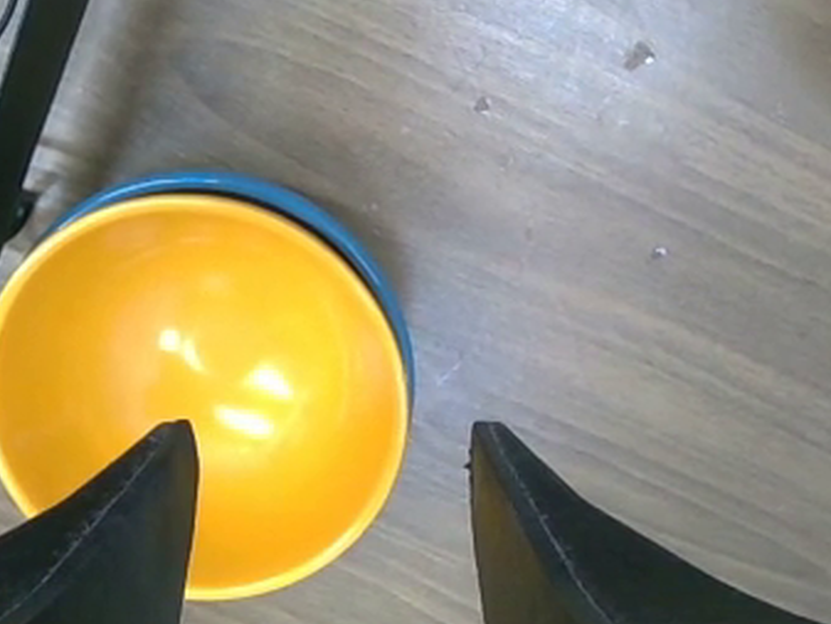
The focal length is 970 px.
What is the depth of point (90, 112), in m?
0.291
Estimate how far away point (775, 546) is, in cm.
32.7
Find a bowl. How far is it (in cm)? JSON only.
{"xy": [210, 304], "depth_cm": 28.1}
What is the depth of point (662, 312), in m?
0.304
